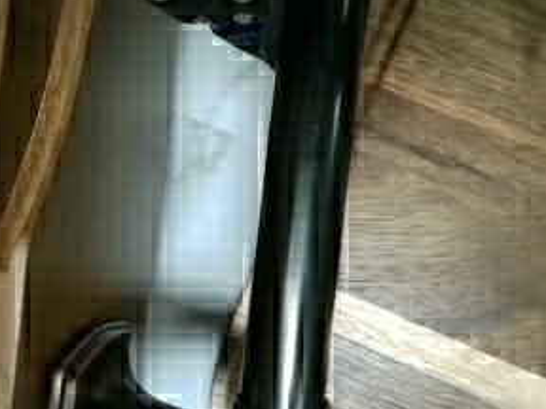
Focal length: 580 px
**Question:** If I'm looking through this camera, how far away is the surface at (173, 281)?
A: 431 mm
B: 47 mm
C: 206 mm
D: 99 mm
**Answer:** C: 206 mm

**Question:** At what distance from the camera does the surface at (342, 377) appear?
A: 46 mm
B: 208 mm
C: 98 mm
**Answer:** B: 208 mm

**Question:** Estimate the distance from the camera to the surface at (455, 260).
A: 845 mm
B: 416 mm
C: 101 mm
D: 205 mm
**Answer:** D: 205 mm

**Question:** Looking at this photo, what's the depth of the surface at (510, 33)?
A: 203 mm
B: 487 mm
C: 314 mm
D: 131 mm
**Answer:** A: 203 mm

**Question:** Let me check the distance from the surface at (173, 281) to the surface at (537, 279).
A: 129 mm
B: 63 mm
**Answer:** A: 129 mm

